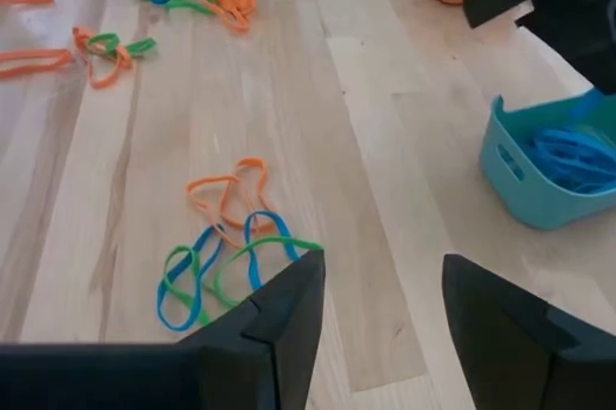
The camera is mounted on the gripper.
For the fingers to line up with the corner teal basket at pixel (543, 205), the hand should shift 12.2 cm right.
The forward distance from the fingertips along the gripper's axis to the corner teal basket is 14.8 cm.
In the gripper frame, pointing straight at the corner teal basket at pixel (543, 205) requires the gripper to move down.
